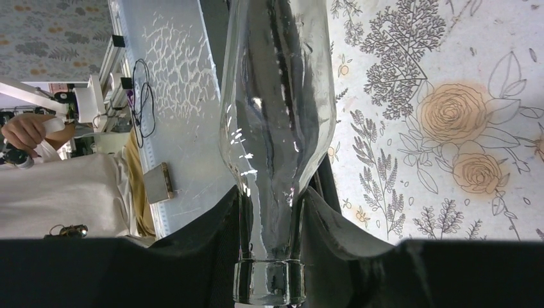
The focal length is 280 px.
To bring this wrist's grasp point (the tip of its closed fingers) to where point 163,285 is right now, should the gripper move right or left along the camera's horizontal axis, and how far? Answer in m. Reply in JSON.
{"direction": "left", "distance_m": 0.019}

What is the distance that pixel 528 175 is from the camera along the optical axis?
0.158m

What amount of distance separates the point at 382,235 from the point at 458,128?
0.104 meters

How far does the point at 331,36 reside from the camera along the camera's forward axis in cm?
24.0

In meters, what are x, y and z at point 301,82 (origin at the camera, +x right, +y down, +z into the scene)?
(0.011, -0.032, 0.118)

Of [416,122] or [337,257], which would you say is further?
[416,122]

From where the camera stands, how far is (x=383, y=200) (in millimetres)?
228

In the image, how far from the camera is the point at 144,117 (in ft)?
2.124

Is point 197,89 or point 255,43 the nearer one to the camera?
point 255,43

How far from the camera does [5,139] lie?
2.448 ft

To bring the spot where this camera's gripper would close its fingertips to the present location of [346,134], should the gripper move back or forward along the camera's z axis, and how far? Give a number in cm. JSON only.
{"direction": "forward", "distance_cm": 9.6}

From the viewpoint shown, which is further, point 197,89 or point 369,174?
point 197,89

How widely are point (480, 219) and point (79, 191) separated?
115.6 centimetres

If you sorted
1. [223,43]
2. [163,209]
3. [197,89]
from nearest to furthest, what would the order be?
[223,43]
[197,89]
[163,209]

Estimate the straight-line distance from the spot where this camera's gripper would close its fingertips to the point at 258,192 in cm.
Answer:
3.3

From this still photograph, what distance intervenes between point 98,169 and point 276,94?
111.8 centimetres

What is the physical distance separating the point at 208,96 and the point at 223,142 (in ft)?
1.012

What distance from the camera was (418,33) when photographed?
189mm

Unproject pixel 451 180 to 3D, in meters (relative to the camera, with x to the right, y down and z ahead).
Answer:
(0.121, 0.016, 0.188)

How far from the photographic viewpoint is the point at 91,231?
97.6 cm

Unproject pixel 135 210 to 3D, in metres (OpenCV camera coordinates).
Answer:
(-0.506, 0.195, 1.005)

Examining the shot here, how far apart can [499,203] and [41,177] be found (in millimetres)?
1238

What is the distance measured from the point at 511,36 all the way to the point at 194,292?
0.664 ft

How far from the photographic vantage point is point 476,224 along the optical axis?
18.1 centimetres

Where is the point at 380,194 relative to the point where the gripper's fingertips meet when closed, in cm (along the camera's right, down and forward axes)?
(8.8, 1.3, 8.0)

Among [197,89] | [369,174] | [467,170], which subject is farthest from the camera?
[197,89]

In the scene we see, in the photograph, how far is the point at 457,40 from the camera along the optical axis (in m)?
0.173
